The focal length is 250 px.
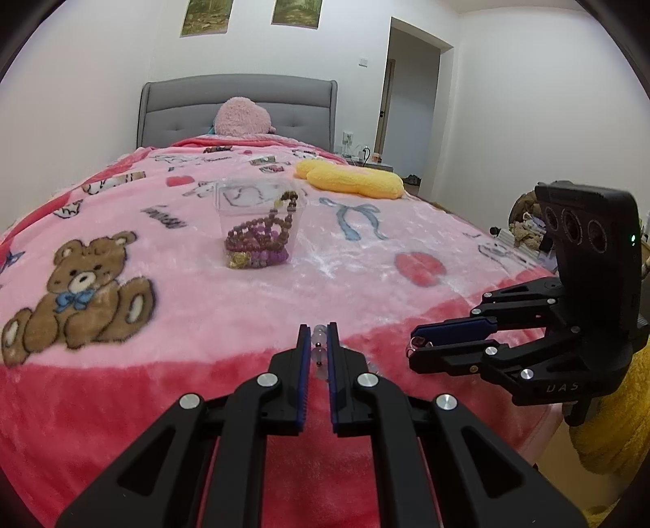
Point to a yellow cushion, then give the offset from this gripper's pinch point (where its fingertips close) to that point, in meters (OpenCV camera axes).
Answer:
(353, 180), offset (0.080, -0.265, 0.462)

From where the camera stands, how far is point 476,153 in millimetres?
1948

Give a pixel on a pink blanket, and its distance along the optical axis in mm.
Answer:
(365, 260), 297 mm

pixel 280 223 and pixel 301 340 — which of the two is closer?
pixel 301 340

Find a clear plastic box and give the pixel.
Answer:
[260, 227]

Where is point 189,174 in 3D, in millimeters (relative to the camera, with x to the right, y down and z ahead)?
(-384, -284, 610)

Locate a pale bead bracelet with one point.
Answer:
[320, 345]

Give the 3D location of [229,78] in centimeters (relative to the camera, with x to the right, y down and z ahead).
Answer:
(-69.1, -146.3, 135.4)

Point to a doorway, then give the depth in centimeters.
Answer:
(410, 94), 298.2 centimeters

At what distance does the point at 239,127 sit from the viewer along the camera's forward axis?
1.404m

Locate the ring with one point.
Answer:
[414, 343]

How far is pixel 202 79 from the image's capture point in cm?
128.6

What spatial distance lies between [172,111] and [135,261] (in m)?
1.822

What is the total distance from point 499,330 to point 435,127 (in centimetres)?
301.5

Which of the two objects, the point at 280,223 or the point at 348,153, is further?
the point at 348,153

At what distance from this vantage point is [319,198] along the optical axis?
50.5 cm

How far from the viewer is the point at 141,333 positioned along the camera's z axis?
0.152 m

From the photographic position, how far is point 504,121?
150.7 centimetres

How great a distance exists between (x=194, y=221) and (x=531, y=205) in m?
1.891

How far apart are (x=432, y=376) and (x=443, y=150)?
114.64 inches

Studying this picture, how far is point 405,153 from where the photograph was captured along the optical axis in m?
3.494

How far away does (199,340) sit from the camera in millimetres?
161

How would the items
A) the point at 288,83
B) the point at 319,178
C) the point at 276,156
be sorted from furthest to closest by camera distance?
the point at 288,83 > the point at 276,156 > the point at 319,178
